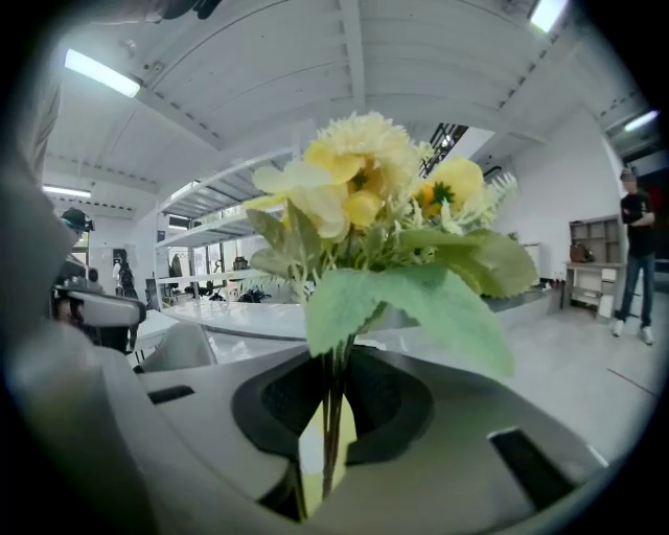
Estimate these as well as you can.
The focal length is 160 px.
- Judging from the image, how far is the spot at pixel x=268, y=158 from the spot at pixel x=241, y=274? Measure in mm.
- Around 880 mm, point to point.
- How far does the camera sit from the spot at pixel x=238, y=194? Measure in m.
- Around 1.521 m.
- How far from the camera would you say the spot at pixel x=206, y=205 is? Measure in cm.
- That's 155.5 cm.
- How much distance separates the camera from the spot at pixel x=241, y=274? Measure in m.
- I'd say 1.052 m.
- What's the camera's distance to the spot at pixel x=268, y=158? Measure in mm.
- 984 mm or so.
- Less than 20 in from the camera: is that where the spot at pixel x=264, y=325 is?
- Nope
